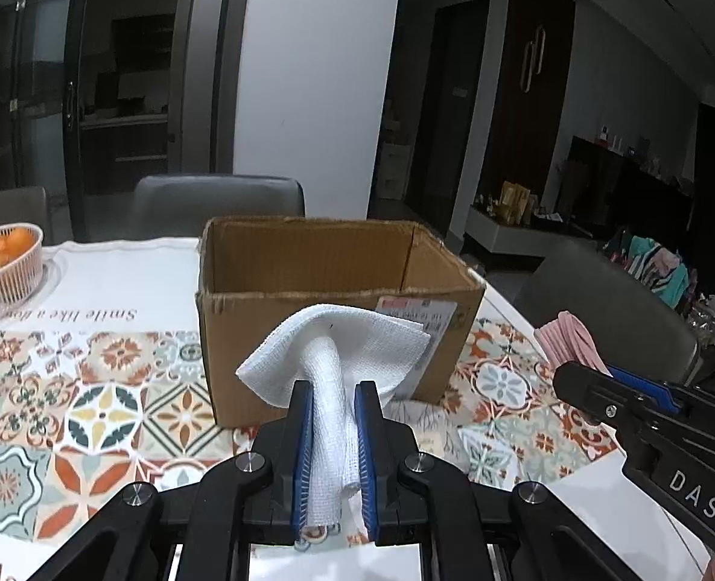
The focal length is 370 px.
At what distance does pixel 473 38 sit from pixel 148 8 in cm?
283.3

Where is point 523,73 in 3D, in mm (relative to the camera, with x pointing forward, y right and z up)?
(2114, 1196, 1527)

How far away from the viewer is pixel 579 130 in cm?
249.2

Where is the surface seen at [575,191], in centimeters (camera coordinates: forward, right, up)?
(245.1, 170.2, 76.7)

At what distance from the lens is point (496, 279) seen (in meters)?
2.444

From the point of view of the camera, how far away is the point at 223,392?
0.933 feet

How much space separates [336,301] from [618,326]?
1.565 ft

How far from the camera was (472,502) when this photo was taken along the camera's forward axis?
0.065 m

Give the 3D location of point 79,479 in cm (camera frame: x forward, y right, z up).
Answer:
(22.2, -23.7, -16.4)

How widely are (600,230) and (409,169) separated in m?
1.967

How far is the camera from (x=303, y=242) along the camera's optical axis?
0.392m

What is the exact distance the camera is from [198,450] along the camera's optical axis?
0.943 ft

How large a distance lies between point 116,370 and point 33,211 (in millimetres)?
543

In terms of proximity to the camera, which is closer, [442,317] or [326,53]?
[442,317]

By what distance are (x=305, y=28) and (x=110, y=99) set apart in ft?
9.056

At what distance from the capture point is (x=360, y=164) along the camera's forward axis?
1509mm

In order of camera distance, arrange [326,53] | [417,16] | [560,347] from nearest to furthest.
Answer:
[560,347] → [326,53] → [417,16]

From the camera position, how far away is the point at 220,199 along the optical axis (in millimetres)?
694

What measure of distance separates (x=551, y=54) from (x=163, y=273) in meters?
2.946

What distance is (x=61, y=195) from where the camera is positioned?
4.145 feet

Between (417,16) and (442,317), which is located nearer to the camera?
(442,317)

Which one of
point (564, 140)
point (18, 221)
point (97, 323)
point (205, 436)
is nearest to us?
point (205, 436)
